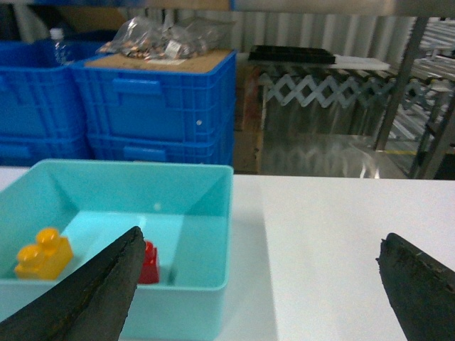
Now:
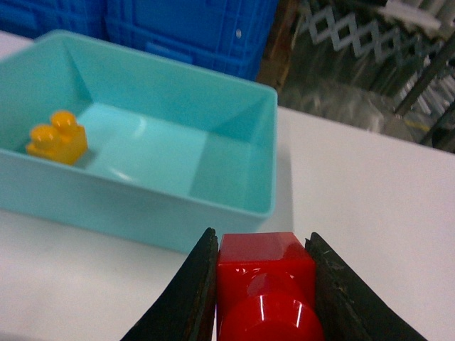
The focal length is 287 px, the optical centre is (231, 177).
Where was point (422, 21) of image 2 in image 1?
[372, 66]
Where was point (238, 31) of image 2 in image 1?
[198, 121]
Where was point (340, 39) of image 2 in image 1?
[305, 97]
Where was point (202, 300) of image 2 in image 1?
on the gripper
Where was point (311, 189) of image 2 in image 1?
[288, 246]
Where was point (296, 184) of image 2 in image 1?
[272, 245]
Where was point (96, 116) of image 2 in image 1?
[81, 223]
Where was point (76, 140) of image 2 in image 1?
[60, 251]
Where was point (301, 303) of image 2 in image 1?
on the gripper
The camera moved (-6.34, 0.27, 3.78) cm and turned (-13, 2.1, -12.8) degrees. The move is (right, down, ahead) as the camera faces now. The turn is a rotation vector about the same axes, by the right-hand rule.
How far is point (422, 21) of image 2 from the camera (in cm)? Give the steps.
Match in image 1: (372, 66)
Lens distortion: small
With the camera's turn undone = (372, 66) rotated by (13, -2.1, 12.8) degrees = (404, 24)
Parallax in x = 404 - 422 = -18 px
Pixels from centre = 404 - 231 = 173 px
Depth = (focal length * move right - pixels from centre * move ahead) / parallax = (287 * (-6.34) - 173 * 3.78) / (-18) = (-1819.58 - 653.94) / (-18) = -2473.52 / (-18) = 137.4 cm
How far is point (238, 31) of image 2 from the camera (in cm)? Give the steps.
Match in image 1: (198, 121)
Lens distortion: small
With the camera's turn undone = (198, 121) rotated by (13, -2.1, 12.8) degrees = (206, 41)
Parallax in x = 206 - 238 = -32 px
Pixels from centre = 206 - 231 = -25 px
Depth = (focal length * move right - pixels from centre * move ahead) / parallax = (287 * (-6.34) - (-25) * 3.78) / (-32) = (-1819.58 - (-94.5)) / (-32) = -1725.08 / (-32) = 53.9 cm
